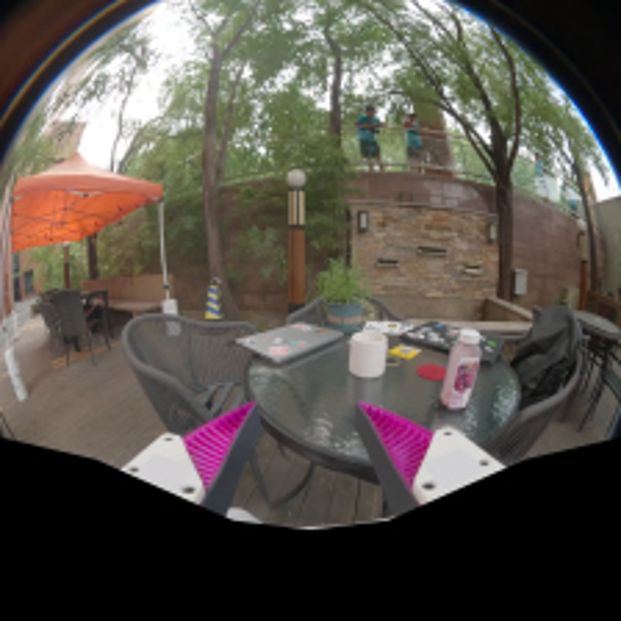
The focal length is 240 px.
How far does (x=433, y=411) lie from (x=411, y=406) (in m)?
0.051

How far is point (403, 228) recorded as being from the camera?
3.310 meters

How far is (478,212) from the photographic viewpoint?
3.028m

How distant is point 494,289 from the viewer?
10.531 feet

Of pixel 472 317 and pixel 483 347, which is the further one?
pixel 472 317

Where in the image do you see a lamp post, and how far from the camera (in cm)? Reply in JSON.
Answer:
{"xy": [298, 237], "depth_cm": 277.4}

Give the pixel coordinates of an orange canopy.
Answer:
(79,200)

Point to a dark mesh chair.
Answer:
(173, 361)

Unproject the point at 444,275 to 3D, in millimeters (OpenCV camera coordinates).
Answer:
(2064, -518, 3340)

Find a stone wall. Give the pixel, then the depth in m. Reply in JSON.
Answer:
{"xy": [444, 245], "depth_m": 3.250}

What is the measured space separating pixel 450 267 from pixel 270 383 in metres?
3.652

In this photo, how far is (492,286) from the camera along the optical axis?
3.215m

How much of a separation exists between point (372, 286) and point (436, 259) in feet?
3.653

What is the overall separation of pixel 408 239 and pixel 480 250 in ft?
4.324

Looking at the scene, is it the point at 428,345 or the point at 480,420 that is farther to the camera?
the point at 428,345

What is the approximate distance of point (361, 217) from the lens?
3367 mm

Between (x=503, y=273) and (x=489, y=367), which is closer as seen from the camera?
(x=489, y=367)

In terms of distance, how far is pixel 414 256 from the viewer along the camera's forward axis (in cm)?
336.5

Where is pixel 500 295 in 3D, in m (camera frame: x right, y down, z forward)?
(3.183, -0.235, 3.153)

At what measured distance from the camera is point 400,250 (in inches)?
133.18

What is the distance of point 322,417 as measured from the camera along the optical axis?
43.2cm
